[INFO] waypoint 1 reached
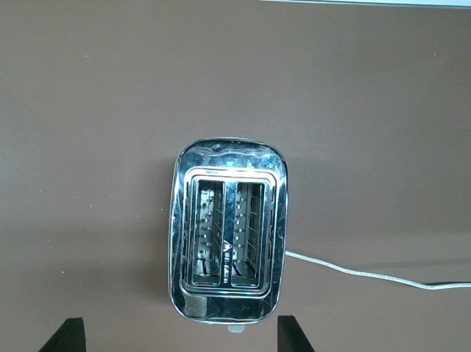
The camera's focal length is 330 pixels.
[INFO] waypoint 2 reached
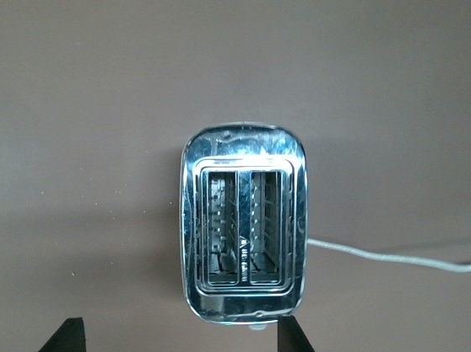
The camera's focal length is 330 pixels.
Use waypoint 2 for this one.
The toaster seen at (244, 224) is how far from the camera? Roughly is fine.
0.40 metres
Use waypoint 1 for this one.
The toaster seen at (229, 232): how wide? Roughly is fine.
0.15 metres
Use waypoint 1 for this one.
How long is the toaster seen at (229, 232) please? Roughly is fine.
0.24 metres
